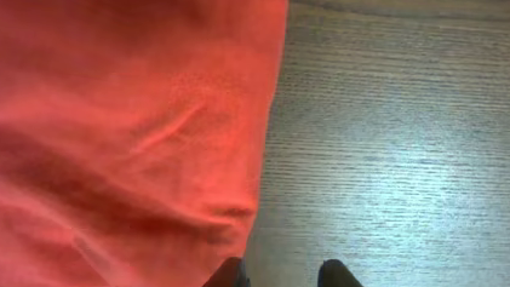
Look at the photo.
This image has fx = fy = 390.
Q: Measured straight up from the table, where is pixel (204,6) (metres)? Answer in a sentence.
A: Its height is 0.019 metres.
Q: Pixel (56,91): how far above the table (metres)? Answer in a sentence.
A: It's 0.015 metres up.
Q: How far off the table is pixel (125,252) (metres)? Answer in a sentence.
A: Its height is 0.020 metres.
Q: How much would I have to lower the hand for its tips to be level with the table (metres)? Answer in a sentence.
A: The drop is 0.105 metres.
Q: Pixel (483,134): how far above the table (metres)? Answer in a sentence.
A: It's 0.000 metres up.
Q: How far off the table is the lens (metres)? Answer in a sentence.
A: It's 0.177 metres up.
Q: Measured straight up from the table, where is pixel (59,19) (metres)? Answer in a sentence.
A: It's 0.015 metres up.
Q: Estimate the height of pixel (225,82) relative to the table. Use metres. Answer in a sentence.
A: Its height is 0.017 metres.
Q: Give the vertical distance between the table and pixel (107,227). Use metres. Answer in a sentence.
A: Its height is 0.017 metres.
